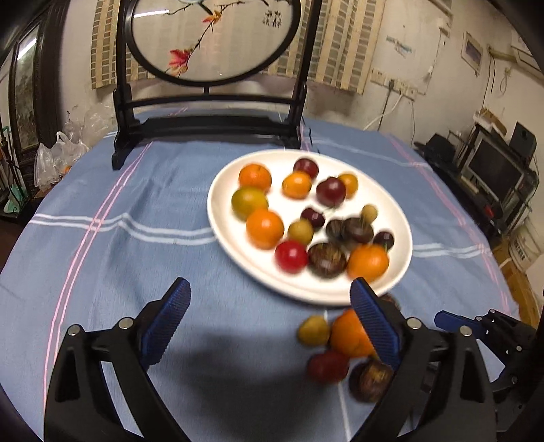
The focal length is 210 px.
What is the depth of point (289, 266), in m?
0.183
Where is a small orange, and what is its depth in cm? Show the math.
Position in the image: (265, 229)
Opposite edges: (251, 241), (278, 215)
Apparent span = sqrt((278 - 251)**2 + (241 - 215)**2) = 37 px
True span ~ 3.6 cm
Depth = focal length * true span / apparent span = 210 * 3.6 / 37 = 20.4 cm
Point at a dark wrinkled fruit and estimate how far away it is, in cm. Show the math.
Position in the image: (327, 261)
Opposite edges: (327, 242), (327, 278)
Apparent span = 278 - 242 = 36 px
True span ~ 3.4 cm
Depth = focal length * true span / apparent span = 210 * 3.4 / 36 = 19.8 cm
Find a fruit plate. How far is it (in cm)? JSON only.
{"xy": [337, 289], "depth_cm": 18.7}
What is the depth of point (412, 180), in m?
0.407
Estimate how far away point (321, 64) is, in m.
0.680
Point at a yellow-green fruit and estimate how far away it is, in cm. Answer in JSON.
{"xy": [314, 332], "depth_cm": 14.5}
